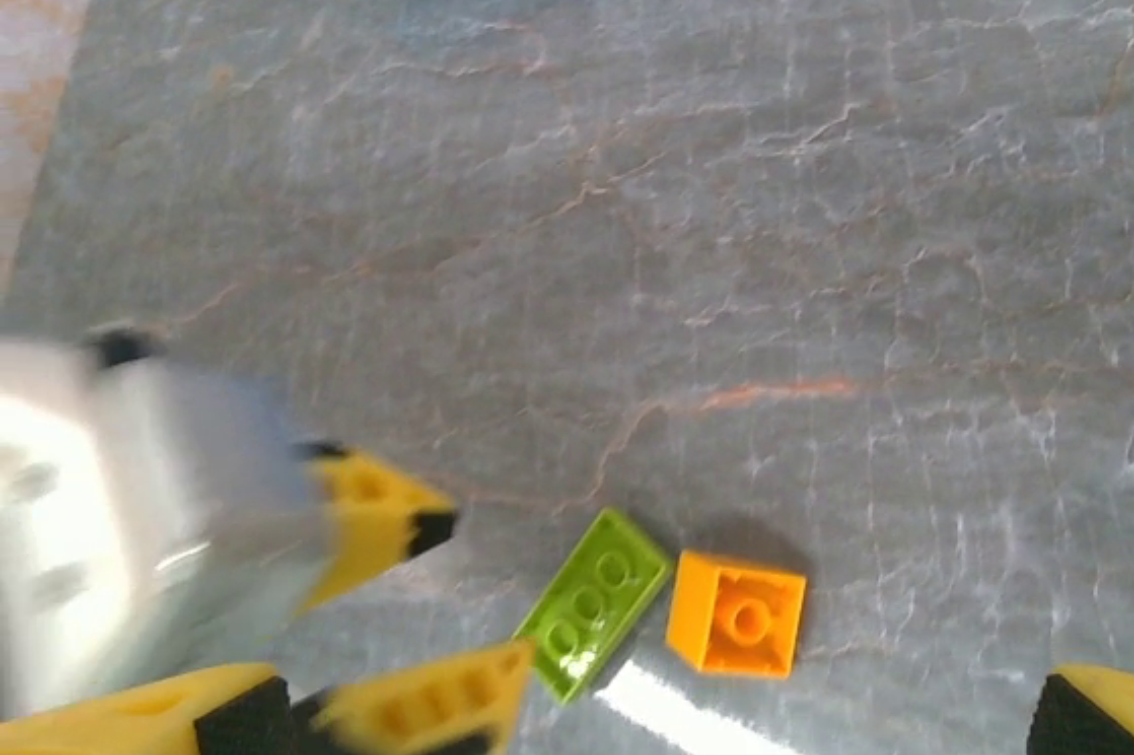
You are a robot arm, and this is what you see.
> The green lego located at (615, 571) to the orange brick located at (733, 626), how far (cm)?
5cm
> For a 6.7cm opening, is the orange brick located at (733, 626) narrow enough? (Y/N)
Y
